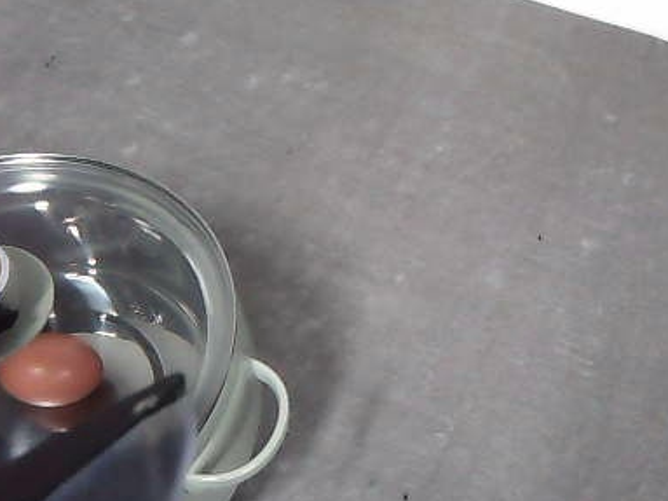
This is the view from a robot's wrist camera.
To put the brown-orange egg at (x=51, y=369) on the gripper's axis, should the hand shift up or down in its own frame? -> down
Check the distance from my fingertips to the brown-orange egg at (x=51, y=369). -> roughly 383 mm
